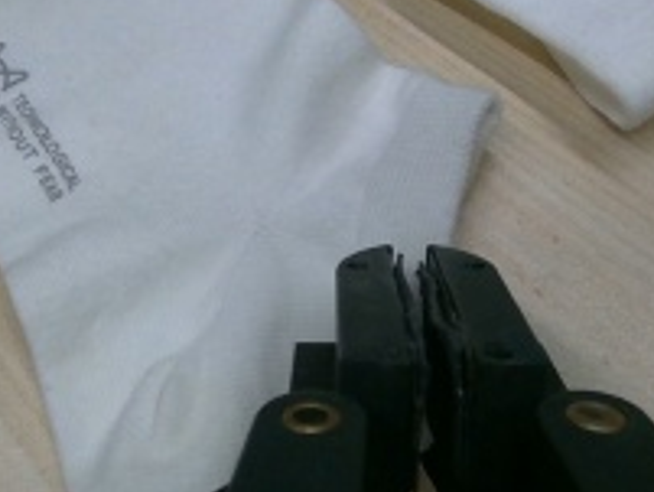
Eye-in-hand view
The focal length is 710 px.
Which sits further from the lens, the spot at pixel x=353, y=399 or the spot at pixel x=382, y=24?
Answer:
spot at pixel x=382, y=24
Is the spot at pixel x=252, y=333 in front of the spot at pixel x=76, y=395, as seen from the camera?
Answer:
yes
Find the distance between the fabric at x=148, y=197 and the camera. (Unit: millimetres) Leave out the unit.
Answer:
133
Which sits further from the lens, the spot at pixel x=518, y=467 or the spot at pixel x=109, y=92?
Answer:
spot at pixel x=109, y=92
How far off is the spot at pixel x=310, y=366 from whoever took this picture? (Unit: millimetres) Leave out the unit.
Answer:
82
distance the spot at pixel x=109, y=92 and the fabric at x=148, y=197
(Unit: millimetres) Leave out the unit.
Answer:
28
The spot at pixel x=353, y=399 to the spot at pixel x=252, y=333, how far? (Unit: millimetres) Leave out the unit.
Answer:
29
